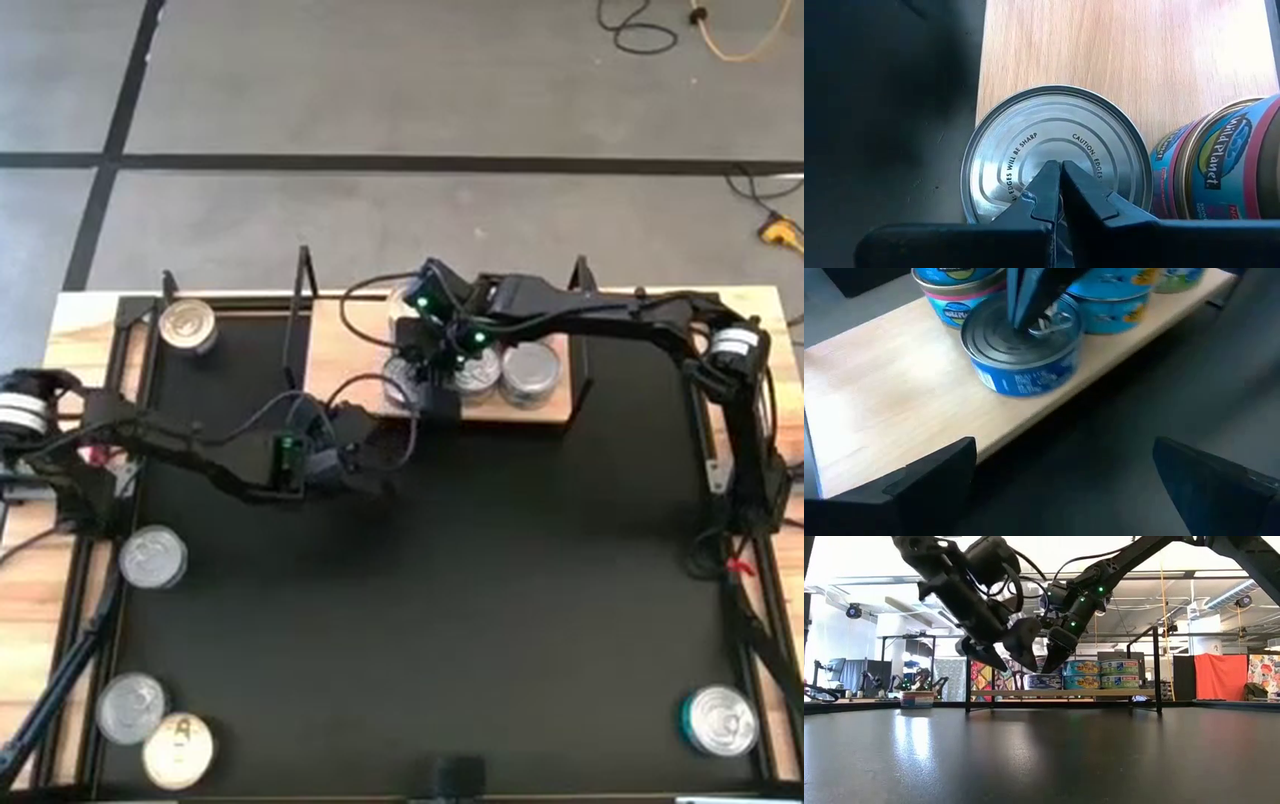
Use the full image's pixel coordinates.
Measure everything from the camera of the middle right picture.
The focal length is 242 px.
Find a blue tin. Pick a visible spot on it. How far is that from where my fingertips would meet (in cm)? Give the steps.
Where the fingertips would meet: at (1066, 447), depth ≈ 11.0 cm
Blue tin: at (1021, 356), depth ≈ 15.7 cm
Ahead = object depth - fingertip depth = 15.7 - 11.0 = 4.7 cm
Right of the fingertips ≈ -2.5 cm
Down from the fingertips ≈ -5.0 cm
Distance = √(ahead² + right² + down²) = √(4.7² + (-2.5)² + (-5.0)²) = 7.3 cm
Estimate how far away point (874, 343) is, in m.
0.222
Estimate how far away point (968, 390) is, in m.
0.182
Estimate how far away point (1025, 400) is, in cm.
17.3
